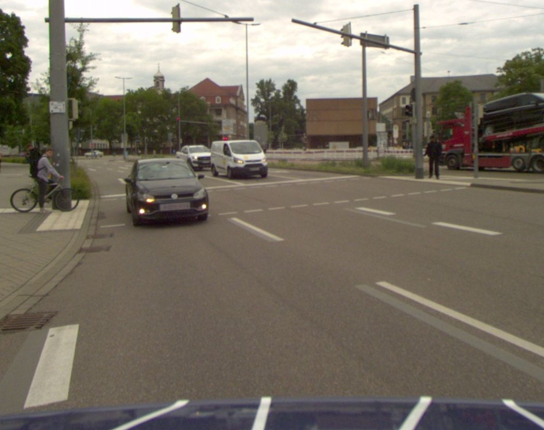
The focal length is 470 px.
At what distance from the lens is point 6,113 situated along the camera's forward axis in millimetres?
45591

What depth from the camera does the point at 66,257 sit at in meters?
8.18

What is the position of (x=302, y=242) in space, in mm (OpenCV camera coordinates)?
(540, 461, 8589)

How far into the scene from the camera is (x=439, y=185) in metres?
17.4

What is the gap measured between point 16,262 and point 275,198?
29.7 ft

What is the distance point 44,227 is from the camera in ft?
36.1

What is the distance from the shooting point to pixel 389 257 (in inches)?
287

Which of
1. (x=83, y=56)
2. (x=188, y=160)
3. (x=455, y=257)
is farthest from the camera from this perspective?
(x=188, y=160)

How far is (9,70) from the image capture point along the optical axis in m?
44.0

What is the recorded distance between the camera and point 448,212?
1150 cm

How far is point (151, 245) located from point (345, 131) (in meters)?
53.4

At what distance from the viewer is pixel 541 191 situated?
1393 centimetres

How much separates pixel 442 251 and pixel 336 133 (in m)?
53.8

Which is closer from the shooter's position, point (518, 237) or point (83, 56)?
point (518, 237)

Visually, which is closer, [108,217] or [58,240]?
[58,240]

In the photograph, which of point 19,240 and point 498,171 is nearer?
point 19,240

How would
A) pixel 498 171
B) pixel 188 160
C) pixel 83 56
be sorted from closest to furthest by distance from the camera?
pixel 83 56, pixel 498 171, pixel 188 160

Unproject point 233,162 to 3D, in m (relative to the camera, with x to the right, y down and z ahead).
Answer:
(-1.91, -2.64, 23.16)

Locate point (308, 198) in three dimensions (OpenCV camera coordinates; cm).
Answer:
(119, -58, 1529)

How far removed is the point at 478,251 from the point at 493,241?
0.88 meters

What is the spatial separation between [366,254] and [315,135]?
189 feet

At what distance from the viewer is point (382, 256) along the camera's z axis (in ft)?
24.0

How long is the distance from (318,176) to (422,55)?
8.02m
